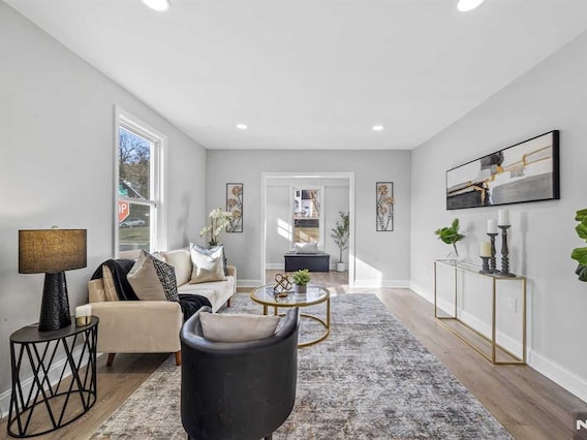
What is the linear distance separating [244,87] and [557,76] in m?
2.61

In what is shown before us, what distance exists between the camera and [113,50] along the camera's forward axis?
237 centimetres

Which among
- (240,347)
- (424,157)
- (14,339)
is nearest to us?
(240,347)

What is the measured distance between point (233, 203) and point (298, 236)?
9.58 ft

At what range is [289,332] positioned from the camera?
1542 mm

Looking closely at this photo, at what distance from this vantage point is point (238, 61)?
2.44m

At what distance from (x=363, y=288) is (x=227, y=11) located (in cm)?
451

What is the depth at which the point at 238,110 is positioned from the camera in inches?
138

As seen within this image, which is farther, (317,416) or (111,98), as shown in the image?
(111,98)

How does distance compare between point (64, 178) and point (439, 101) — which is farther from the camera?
point (439, 101)

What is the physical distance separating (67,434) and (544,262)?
3.46 metres

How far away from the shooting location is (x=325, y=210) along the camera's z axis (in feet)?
25.7

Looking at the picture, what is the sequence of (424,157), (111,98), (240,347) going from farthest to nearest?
(424,157) → (111,98) → (240,347)

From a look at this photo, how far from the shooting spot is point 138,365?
2581 millimetres

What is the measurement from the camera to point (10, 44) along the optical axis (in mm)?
1961

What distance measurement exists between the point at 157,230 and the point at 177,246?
499 mm

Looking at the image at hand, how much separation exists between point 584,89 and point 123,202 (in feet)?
13.6

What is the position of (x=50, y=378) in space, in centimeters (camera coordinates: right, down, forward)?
(-177, 116, 225)

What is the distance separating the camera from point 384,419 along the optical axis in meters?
1.78

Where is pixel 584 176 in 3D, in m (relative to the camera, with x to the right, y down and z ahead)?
(2.00, -0.30, 1.92)

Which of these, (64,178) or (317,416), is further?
(64,178)

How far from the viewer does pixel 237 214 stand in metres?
5.41

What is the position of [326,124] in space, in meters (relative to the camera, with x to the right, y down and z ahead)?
(0.45, -1.29, 3.94)
